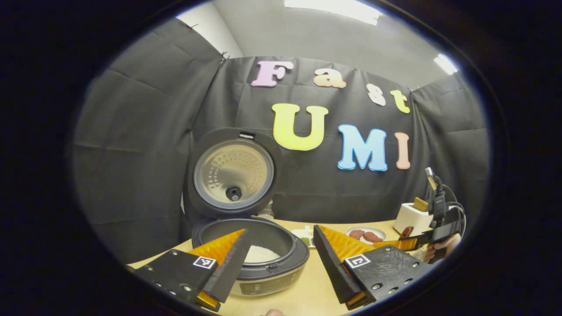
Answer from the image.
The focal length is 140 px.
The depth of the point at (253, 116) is 34.2 inches.
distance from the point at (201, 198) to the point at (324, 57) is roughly 66.7 inches
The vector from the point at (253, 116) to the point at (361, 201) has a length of 38.1 inches.
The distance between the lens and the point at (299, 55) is 42.7 inches.
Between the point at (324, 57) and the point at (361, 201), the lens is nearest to the point at (361, 201).
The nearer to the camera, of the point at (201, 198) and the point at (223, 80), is the point at (201, 198).
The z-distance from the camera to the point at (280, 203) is 32.4 inches.
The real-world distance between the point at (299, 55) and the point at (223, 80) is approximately 34.0 inches.
